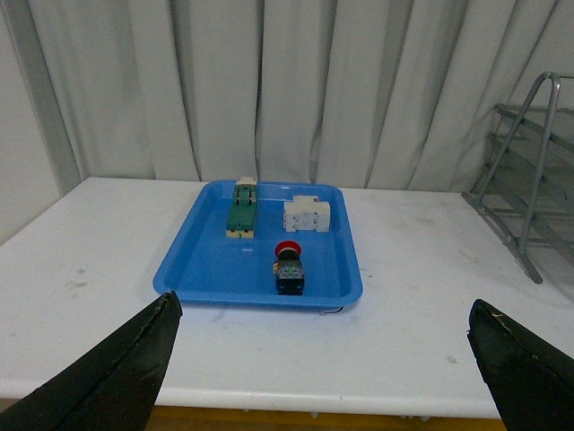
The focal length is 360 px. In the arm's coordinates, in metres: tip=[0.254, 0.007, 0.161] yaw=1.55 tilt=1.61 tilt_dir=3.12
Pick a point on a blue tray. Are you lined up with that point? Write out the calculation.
Blue tray: pixel (212, 268)
Going straight down, the gripper lands: below the picture
Error right in the picture: about -0.105 m
Error up in the picture: about 0.346 m
Picture right, in the arm's axes = (cos(yaw), sin(yaw)) = (cos(1.55), sin(1.55)) = (0.021, 1.000)
Picture up, in the arm's axes = (-sin(yaw), cos(yaw)) = (-1.000, 0.021)
Move = error right * picture right + error up * picture up = -0.105 * (0.021, 1.000) + 0.346 * (-1.000, 0.021) = (-0.348, -0.098) m
Target = tip + move = (0.254, 0.007) + (-0.348, -0.098) = (-0.094, -0.091) m
Distance to move = sqrt((-0.348)^2 + (-0.098)^2) = 0.362 m
Lined up (within 0.02 m)? 0.362 >= 0.02, so no
